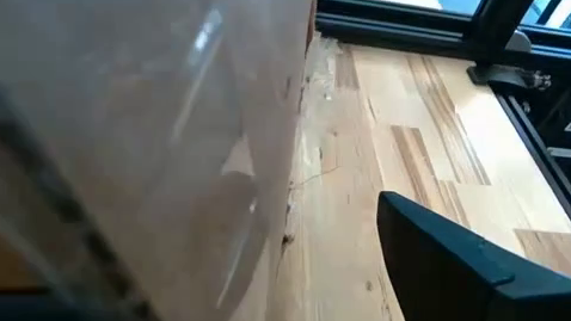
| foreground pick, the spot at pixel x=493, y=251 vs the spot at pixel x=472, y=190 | spot at pixel x=493, y=251 |
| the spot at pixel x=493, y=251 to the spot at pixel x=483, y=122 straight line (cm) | 31.2 |
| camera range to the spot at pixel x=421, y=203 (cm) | 27.0 |
